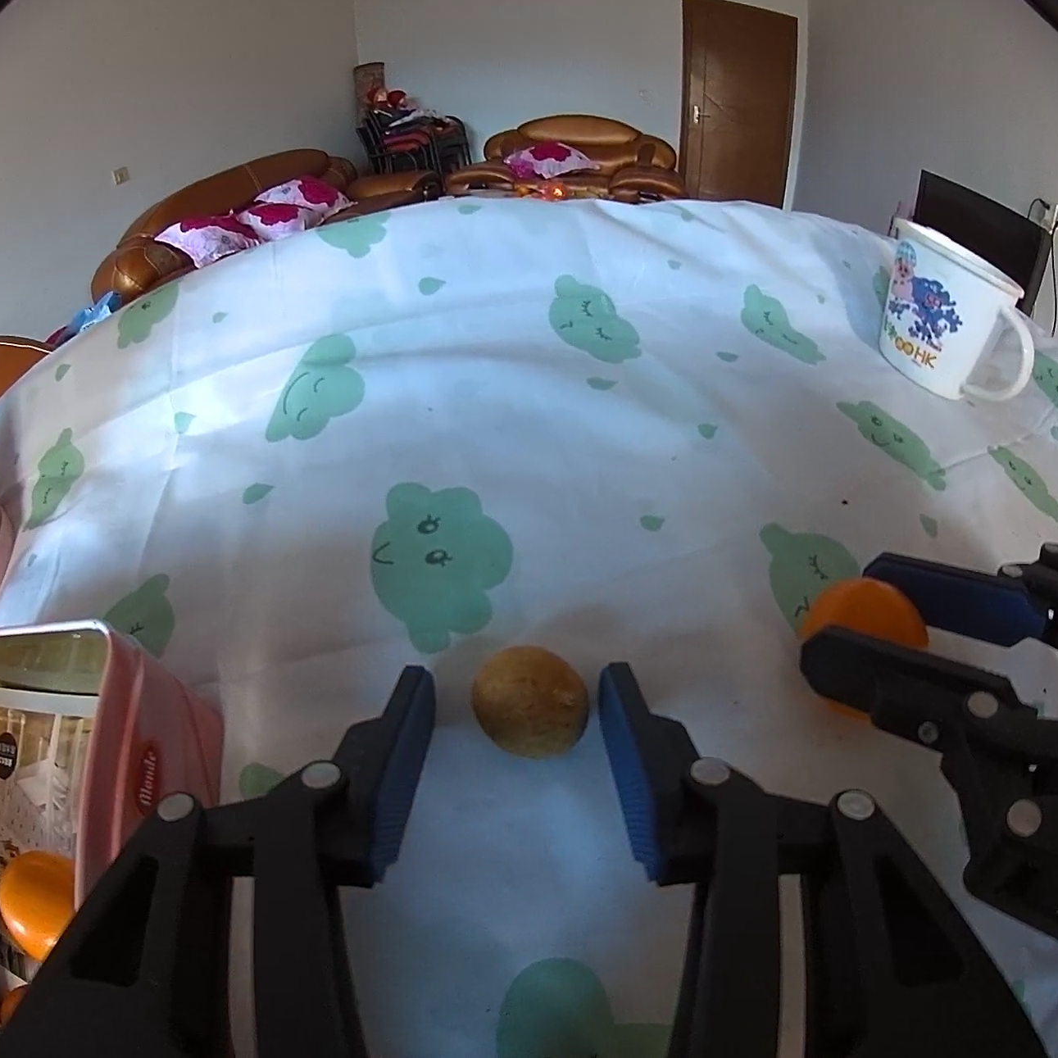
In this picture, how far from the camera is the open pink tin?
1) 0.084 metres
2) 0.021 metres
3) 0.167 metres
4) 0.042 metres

1) 0.084 metres

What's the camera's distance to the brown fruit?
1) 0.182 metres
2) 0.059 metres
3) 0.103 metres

3) 0.103 metres

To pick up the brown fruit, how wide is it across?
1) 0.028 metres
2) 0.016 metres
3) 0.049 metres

1) 0.028 metres

